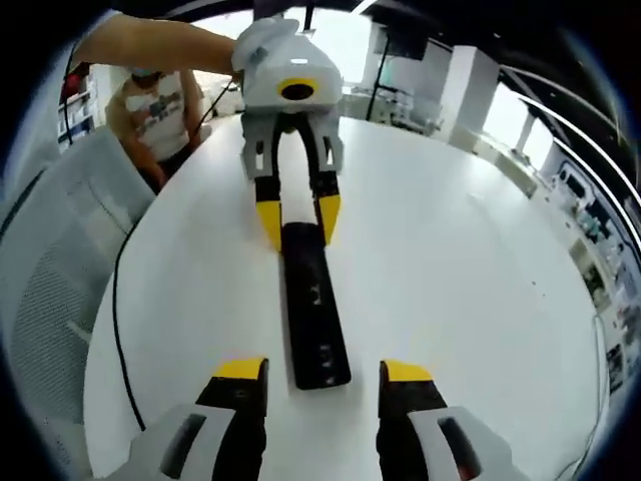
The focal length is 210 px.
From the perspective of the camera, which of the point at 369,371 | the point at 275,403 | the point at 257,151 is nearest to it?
the point at 275,403

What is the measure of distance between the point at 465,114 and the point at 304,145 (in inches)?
150.21

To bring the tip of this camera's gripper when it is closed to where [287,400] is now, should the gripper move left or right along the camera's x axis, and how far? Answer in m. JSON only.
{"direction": "left", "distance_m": 0.034}

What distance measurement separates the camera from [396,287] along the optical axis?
0.193 m

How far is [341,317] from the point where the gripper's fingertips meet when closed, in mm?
41

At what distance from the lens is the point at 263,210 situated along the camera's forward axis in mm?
176

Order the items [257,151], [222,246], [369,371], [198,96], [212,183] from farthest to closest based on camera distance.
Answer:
[198,96] → [212,183] → [222,246] → [257,151] → [369,371]

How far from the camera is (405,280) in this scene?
20.0 centimetres

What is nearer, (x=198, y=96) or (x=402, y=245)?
(x=402, y=245)

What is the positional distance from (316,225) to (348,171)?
172mm

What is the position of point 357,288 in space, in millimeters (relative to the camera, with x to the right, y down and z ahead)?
(32, 27, 187)

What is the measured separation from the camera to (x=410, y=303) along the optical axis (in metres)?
0.183

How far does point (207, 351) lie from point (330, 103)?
21.9 centimetres

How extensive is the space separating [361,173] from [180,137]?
33.63 inches

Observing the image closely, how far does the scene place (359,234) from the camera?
0.233 metres

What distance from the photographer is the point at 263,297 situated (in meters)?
0.171

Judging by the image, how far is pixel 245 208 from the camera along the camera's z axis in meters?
0.240

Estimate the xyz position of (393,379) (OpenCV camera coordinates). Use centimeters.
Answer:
(3.2, 5.5, 8.0)

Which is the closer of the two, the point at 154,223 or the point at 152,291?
the point at 152,291

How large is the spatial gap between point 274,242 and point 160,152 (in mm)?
887

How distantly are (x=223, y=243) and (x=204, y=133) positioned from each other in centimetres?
91.6

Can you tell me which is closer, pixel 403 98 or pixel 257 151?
pixel 257 151

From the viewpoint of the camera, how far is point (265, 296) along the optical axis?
0.172 meters

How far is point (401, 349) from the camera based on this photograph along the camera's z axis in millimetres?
154

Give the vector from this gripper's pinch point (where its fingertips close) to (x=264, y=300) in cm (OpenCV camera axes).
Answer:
(-5.8, -2.0, 4.2)

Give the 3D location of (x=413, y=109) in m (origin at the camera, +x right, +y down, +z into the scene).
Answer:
(1.281, -2.063, 2.214)

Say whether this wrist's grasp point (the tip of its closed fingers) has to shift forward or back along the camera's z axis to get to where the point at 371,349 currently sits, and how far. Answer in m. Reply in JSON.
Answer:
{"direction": "forward", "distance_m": 0.025}
